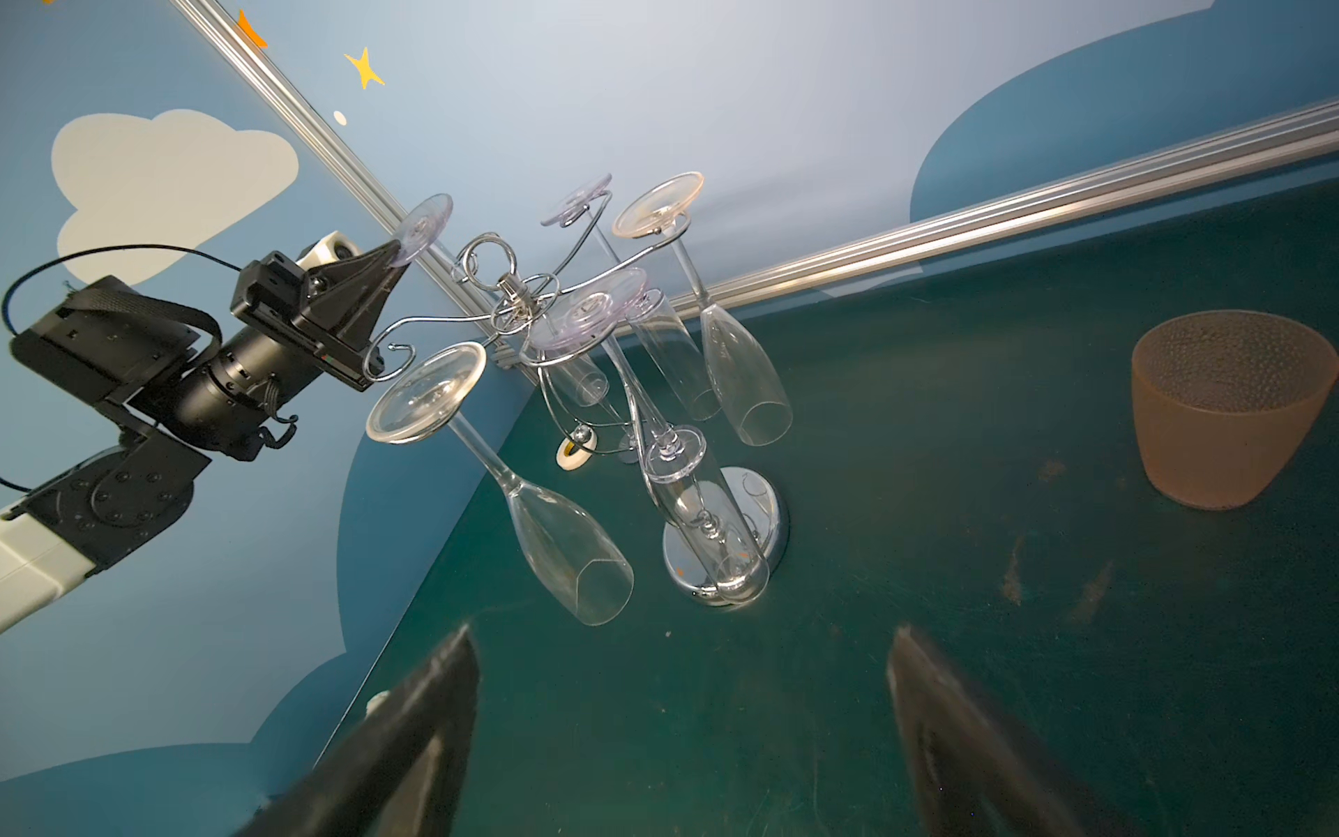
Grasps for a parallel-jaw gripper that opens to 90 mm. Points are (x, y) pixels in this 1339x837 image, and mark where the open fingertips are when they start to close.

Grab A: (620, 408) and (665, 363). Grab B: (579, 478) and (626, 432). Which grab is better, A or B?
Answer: A

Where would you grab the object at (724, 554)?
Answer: [[571, 415], [656, 344]]

